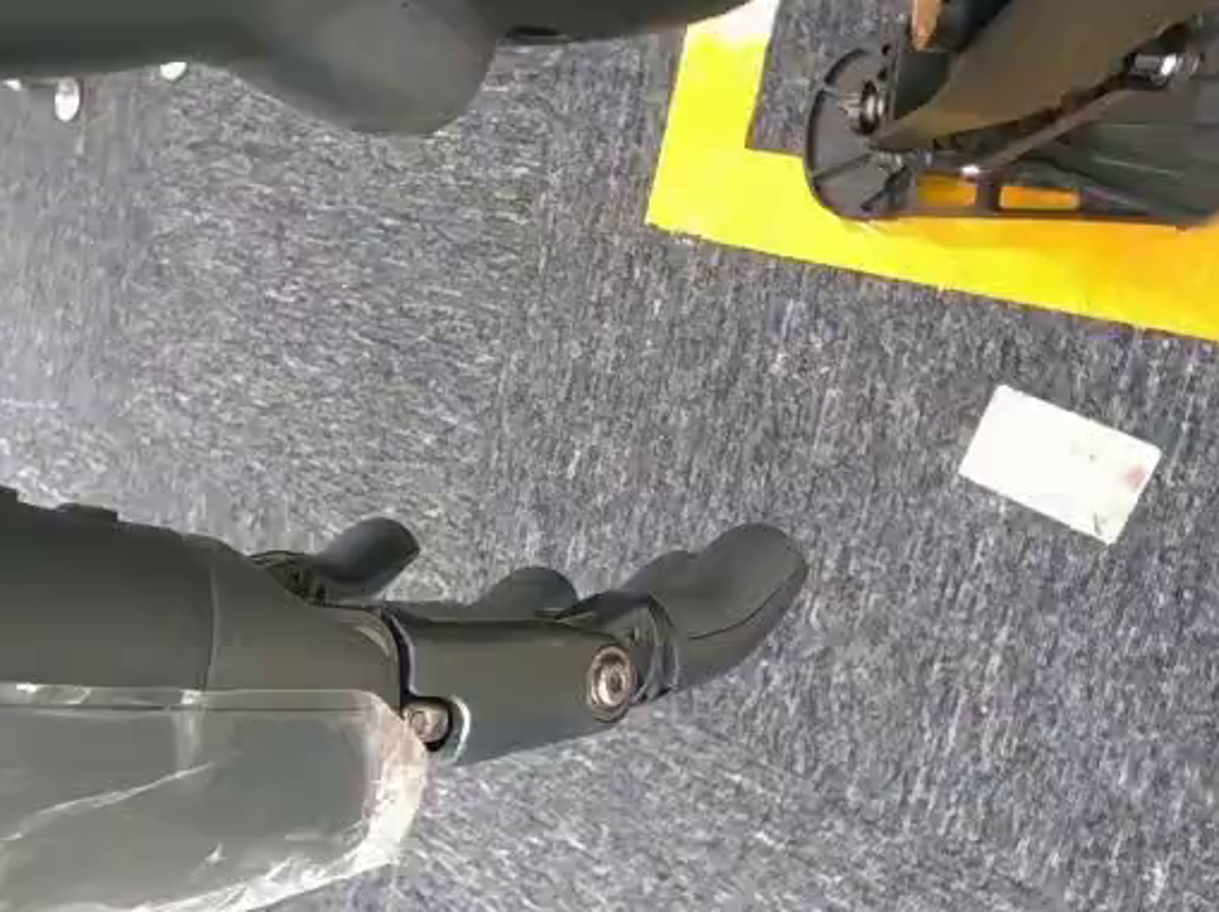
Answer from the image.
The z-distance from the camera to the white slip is 53.3 cm.
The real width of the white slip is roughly 5.3 cm.
